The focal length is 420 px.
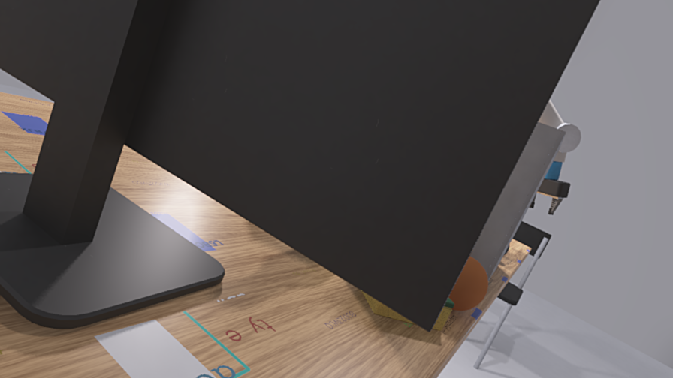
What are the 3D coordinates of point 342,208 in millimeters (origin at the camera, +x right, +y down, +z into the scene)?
(4, 11, 250)

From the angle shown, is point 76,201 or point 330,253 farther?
point 76,201

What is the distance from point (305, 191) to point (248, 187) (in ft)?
0.140

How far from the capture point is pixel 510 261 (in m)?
1.090

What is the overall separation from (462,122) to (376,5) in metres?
0.085

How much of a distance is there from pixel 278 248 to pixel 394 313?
0.161 meters

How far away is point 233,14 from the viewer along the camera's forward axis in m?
0.283

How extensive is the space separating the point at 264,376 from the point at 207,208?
0.999ft

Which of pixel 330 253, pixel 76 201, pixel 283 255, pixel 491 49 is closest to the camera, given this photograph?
pixel 491 49

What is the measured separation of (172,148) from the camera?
0.306 metres

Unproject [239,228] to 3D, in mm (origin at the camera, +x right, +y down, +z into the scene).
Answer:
(-122, 50, 528)

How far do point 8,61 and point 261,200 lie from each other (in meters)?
0.310

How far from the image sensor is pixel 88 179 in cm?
31.2

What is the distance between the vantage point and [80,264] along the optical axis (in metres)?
0.304

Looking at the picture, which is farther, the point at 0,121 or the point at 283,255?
the point at 0,121

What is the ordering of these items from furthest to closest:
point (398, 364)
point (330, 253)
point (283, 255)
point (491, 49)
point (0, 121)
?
point (0, 121)
point (283, 255)
point (398, 364)
point (330, 253)
point (491, 49)

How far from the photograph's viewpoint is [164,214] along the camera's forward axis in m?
0.473

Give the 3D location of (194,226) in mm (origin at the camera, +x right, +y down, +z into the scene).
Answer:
(-162, 43, 478)

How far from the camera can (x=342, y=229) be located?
9.82 inches

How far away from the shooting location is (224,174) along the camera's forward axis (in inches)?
11.26

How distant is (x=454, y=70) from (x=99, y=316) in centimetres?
26.3

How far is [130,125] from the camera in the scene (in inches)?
12.66

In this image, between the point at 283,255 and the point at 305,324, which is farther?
the point at 283,255
